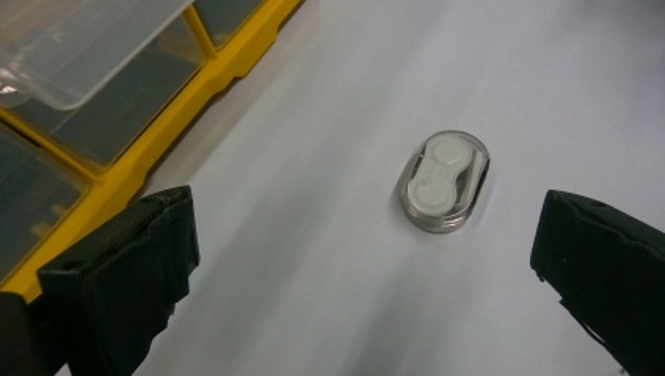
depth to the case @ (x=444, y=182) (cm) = 19.5
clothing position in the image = not visible
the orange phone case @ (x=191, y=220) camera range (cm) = not in this picture
